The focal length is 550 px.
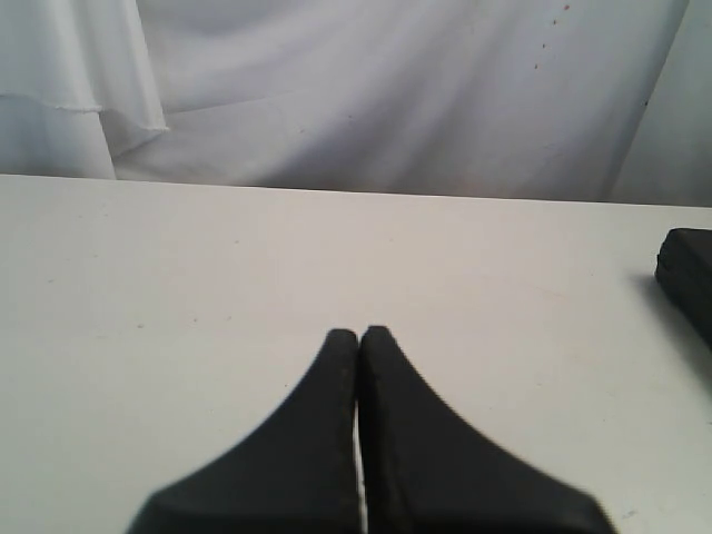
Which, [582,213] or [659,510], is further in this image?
[582,213]

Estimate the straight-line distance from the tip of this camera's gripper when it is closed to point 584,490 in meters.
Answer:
0.28

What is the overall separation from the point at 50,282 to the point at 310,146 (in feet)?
1.34

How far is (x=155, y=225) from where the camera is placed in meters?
0.59

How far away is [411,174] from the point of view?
836 mm

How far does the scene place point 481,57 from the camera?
750 mm

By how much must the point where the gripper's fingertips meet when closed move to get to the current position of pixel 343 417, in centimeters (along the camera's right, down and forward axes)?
(-0.3, -0.6, -3.9)

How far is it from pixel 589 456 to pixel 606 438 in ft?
0.07

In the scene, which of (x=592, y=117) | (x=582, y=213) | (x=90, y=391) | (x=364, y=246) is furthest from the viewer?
(x=592, y=117)

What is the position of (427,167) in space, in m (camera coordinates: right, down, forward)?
(0.112, -0.114, 0.833)

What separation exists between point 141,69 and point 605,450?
628mm

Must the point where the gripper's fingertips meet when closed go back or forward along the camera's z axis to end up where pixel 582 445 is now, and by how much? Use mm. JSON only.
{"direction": "forward", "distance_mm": 240}

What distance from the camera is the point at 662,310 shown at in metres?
0.50

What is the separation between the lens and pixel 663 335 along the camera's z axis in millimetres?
466

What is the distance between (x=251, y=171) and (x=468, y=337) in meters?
0.47

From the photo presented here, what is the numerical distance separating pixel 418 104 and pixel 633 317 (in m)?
0.43

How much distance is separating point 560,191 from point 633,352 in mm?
450

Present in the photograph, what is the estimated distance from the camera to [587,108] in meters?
0.78

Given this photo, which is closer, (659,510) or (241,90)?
(659,510)

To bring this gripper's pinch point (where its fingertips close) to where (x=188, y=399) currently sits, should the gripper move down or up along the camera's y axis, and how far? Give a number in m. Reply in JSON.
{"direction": "down", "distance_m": 0.076}

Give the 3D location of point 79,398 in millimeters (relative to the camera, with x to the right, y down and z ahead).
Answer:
(-186, 106, 375)

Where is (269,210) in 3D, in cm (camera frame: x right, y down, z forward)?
(-9.8, -3.7, 63.4)

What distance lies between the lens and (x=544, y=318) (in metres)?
0.48

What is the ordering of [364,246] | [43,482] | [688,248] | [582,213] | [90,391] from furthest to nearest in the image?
[582,213], [364,246], [688,248], [90,391], [43,482]

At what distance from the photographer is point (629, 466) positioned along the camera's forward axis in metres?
0.35

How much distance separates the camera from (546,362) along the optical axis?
42.8cm

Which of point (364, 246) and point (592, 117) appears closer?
point (364, 246)
